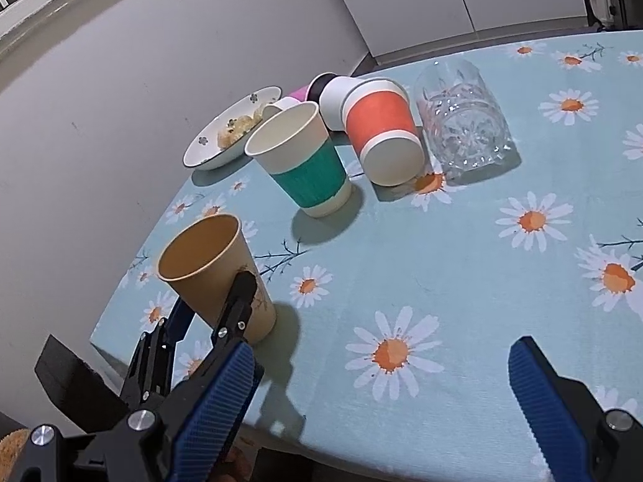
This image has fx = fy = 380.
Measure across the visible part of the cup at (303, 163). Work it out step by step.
True size ~ 6.0 cm
Endpoints: (273, 177), (335, 149)
Size in pixels = sqrt((335 - 273)**2 + (177 - 149)**2) = 68 px
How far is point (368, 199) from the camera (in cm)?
35.2
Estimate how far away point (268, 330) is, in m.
0.29
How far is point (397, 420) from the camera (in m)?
0.21
